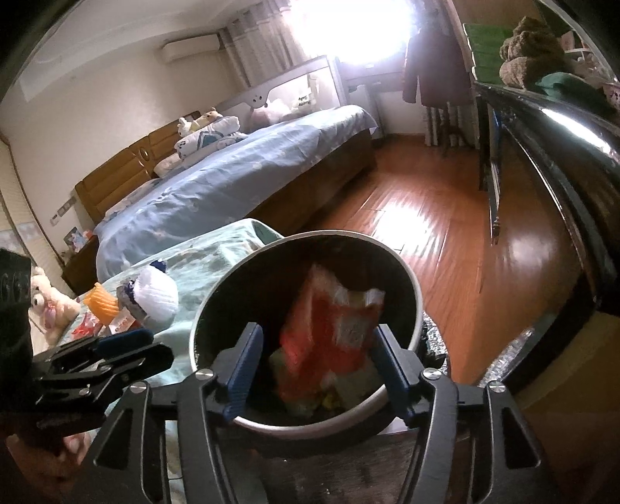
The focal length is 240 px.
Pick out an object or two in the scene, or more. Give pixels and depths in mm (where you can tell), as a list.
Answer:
- bin (411, 287): 170 mm
- red snack wrapper (329, 333)

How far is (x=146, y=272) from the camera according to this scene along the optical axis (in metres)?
0.271

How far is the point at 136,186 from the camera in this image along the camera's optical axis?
6.187 ft

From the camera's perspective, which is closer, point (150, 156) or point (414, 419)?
point (414, 419)

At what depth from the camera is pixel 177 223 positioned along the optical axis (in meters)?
0.647

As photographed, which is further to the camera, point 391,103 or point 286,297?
point 391,103

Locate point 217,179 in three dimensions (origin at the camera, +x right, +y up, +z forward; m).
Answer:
(-0.341, 0.304, 0.746)

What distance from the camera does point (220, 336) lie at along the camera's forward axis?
21.4 cm

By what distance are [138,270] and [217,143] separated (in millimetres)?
1527

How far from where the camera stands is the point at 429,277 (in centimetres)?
79.5

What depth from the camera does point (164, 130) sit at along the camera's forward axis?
2.004m

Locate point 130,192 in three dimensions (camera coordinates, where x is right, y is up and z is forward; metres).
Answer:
(-1.913, 0.771, 1.847)

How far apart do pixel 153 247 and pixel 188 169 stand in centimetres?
113.5

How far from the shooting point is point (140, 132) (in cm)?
181.6

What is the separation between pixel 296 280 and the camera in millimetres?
271

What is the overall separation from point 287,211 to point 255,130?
153.9 cm

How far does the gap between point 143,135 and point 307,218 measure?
2348 millimetres

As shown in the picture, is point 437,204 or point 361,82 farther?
point 361,82
